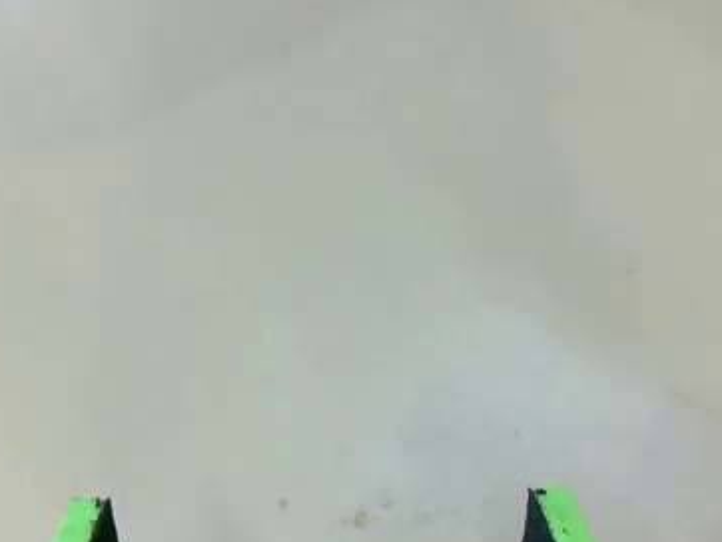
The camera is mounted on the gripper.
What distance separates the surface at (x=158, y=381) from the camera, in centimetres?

Roughly 25.5 centimetres from the viewpoint.

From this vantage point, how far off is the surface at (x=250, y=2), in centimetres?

32.1 centimetres or so.

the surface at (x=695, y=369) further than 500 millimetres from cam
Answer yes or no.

No.

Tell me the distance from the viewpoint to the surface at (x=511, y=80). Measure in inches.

11.0 inches, roughly.

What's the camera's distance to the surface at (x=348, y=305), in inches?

About 10.0 inches from the camera.

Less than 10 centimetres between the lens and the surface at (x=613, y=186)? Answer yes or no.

No.

